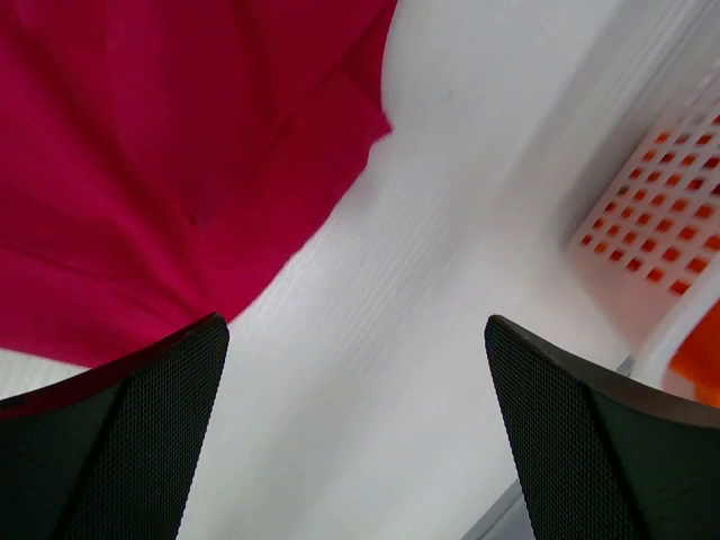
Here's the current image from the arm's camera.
To reach the fabric @ (x=183, y=140), which way would the white basket @ (x=644, y=250) need to slide across the image, right or left? -> Left
quick one: in the image, would the white basket @ (x=644, y=250) go down or up to get to the fabric @ (x=183, y=140)? -> Up
